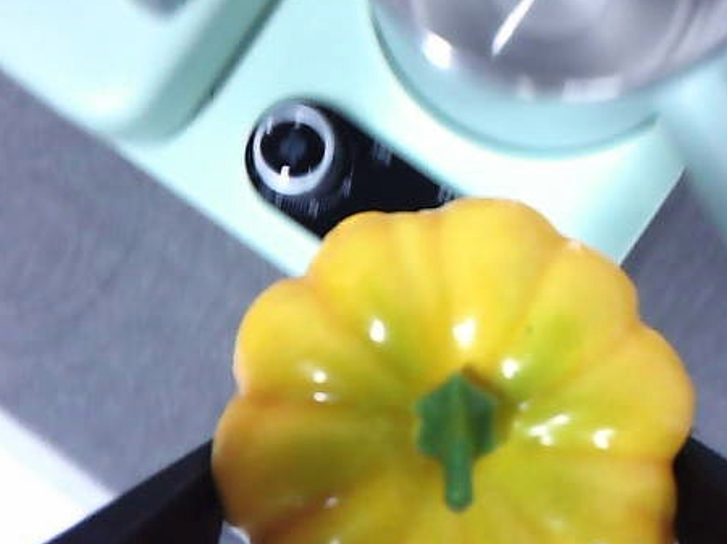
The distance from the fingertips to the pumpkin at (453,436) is 2.5 cm.
